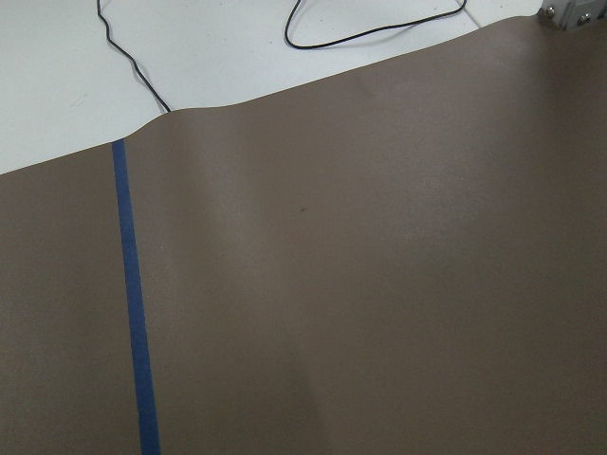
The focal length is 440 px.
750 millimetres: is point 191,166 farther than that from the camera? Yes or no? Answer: No.
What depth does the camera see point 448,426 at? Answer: 225 millimetres.
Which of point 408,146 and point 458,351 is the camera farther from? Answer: Point 408,146.
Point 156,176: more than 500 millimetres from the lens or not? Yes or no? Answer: No.
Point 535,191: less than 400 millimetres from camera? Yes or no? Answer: Yes.
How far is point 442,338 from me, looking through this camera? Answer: 247 millimetres.
